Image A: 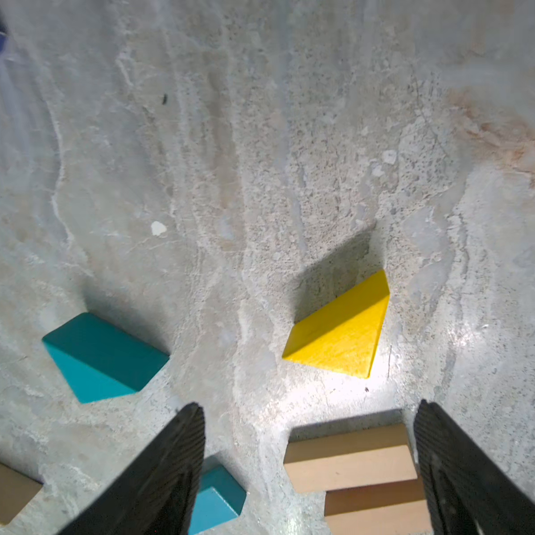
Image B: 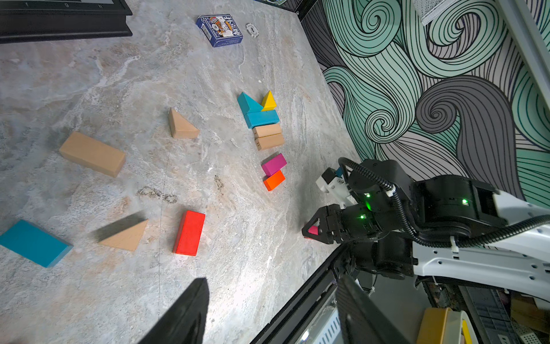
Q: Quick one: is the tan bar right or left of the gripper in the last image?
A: Left.
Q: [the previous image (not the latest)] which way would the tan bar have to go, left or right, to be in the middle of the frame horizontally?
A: Left.
